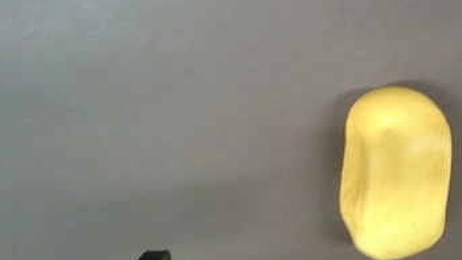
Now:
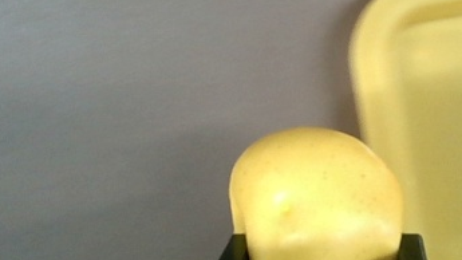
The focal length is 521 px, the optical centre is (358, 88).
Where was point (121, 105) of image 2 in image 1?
[438, 36]
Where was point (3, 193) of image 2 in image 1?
[326, 110]
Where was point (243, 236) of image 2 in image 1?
on the gripper
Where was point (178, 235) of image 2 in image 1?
out of view
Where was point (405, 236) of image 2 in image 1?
on the gripper
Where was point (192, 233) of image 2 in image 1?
out of view
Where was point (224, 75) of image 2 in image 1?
out of view
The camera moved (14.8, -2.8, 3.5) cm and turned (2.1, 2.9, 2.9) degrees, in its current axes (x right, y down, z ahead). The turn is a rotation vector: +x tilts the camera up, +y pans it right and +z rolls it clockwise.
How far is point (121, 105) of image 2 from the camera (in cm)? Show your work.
In image 1: (438, 36)
Lens distortion: small
Without the rotation = (438, 36) rotated by (-2.1, -2.9, -2.9) degrees = (409, 52)
Shift in x = 409 − 121 = 288 px
Pixels from centre = 409 − 358 = 51 px
Depth = (focal length × move right − pixels from centre × move ahead) / shift = (521 × 14.8 − 51 × 3.5) / 288 = (7710.8 − 178.5) / 288 = 7532.3 / 288 = 26.2 cm
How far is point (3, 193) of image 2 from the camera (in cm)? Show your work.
In image 1: (326, 110)
Lens distortion: too large to triangulate
Estimated depth ≈ 26.1 cm
